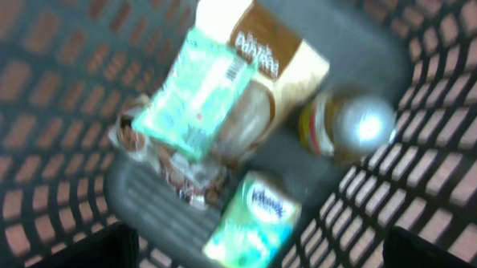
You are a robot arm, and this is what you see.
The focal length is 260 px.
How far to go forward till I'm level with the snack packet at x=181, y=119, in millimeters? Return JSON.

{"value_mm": 164}

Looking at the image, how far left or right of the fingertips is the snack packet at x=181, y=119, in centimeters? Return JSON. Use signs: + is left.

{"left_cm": 7.3}

